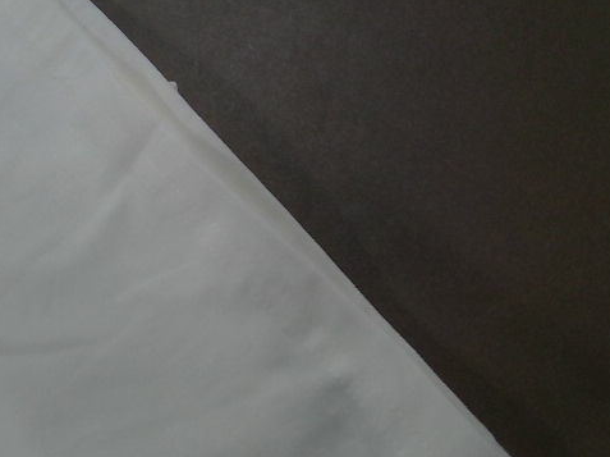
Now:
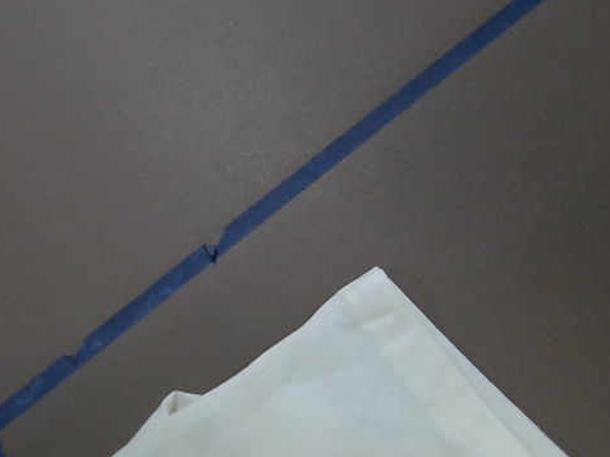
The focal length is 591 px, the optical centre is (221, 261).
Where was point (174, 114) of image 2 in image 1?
out of view
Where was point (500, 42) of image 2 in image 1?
out of view
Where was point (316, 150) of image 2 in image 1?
out of view
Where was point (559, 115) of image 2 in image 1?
out of view
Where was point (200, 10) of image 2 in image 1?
out of view
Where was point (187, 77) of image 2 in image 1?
out of view
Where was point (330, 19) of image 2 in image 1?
out of view
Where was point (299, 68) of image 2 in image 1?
out of view
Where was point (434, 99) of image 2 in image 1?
out of view
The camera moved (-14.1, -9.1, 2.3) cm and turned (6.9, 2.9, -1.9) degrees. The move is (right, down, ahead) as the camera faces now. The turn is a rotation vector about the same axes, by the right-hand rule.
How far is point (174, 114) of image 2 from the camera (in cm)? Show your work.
Same point in image 1: out of view, so can't triangulate
Estimated depth ≈ 30.2 cm
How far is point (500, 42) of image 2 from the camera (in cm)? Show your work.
Same point in image 1: out of view, so can't triangulate
Estimated depth ≈ 27.0 cm
